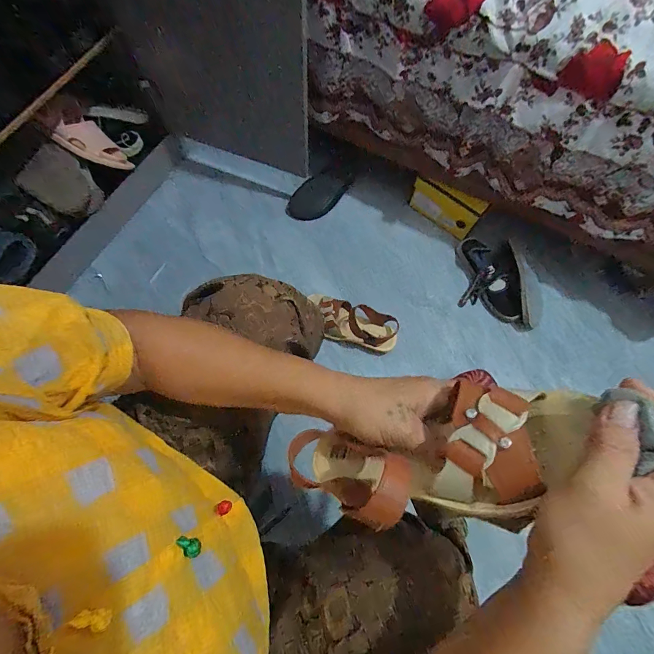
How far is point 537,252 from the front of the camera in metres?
0.873

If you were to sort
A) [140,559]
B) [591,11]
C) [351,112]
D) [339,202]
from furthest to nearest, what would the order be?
[339,202] → [351,112] → [591,11] → [140,559]

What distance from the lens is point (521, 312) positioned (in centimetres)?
87.2

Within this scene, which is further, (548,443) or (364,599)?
(364,599)

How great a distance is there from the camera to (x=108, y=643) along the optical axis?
19.5 centimetres

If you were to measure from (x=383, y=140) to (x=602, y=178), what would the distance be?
0.438 m

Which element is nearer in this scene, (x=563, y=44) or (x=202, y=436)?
(x=202, y=436)

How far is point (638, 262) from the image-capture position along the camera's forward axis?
0.793 m

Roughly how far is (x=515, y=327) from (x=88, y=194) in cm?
101.4

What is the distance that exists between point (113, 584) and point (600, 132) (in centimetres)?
83.5

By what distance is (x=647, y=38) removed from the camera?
0.515 metres

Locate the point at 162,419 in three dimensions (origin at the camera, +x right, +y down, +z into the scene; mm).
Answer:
(-175, 98, 389)

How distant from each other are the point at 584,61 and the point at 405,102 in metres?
0.300

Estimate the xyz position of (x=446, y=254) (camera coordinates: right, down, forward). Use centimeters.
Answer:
(30.7, -18.7, 94.2)

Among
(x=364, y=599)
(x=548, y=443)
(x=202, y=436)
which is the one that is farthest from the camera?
(x=202, y=436)

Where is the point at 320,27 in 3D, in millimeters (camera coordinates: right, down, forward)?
(-12, -546, 667)

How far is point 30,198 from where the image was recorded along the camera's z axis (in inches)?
29.14

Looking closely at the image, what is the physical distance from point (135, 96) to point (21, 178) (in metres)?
0.276

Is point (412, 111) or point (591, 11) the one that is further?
point (412, 111)

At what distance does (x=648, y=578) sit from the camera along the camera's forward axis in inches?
26.41

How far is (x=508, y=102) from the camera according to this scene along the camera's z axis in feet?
2.037

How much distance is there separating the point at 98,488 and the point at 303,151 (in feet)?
2.749

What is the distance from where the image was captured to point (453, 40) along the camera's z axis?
0.589 metres
